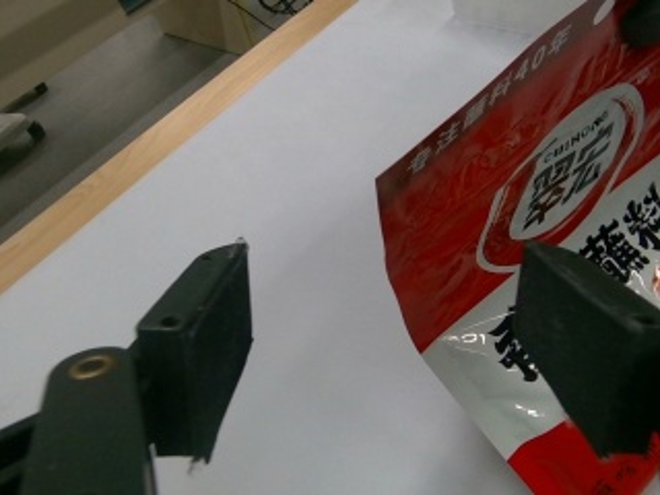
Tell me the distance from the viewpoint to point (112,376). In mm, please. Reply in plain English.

From the lens, point (112,376) is about 64mm away.

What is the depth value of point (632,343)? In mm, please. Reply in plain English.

Relative to the camera, point (632,343) sits at a depth of 67mm.

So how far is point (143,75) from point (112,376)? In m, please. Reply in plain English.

The real-world distance between point (143,75) and point (112,376) is approximately 1.97m.

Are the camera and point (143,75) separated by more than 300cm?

Nope

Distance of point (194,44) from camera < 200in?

Yep

